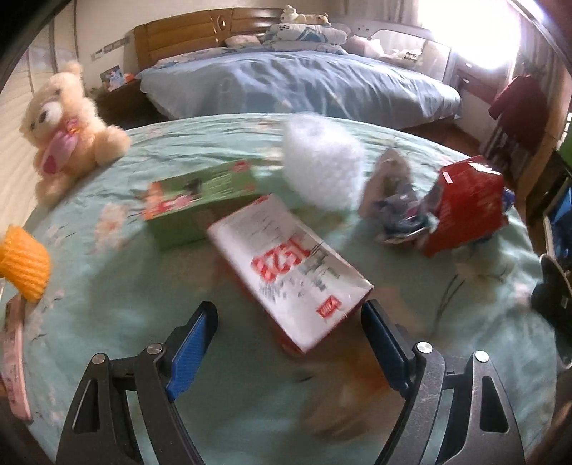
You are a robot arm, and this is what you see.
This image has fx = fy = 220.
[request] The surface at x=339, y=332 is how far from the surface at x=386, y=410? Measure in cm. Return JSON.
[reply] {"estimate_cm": 5.6}
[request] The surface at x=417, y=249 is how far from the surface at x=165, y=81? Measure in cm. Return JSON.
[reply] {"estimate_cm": 100.4}
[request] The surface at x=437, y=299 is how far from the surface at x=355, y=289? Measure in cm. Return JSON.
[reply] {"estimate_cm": 7.8}
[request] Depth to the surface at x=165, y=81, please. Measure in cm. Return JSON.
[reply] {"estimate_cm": 59.6}
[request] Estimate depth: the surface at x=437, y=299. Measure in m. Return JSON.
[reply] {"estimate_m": 0.125}
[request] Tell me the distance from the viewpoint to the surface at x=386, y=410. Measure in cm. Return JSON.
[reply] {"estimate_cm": 8.7}
